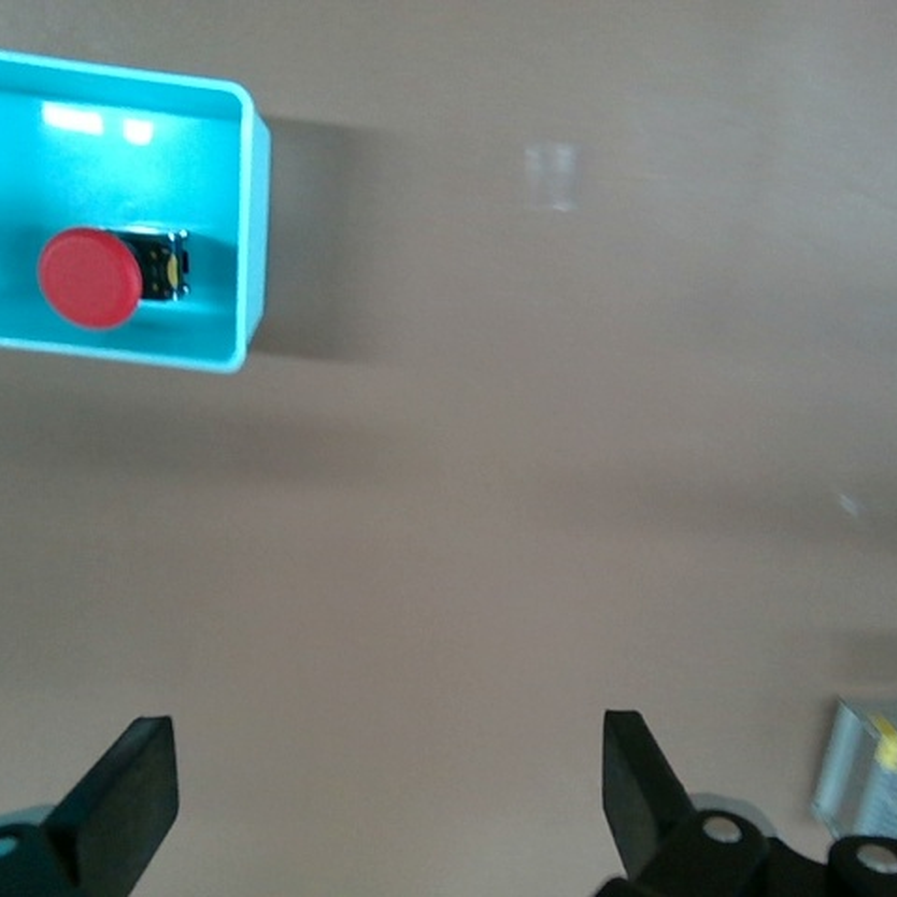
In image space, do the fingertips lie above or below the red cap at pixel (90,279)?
Below.
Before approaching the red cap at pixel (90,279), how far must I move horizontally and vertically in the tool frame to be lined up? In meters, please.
Left: 0.124 meters, up: 0.120 meters.
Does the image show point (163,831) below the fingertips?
Yes.
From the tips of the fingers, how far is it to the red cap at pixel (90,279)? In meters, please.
0.213 meters.
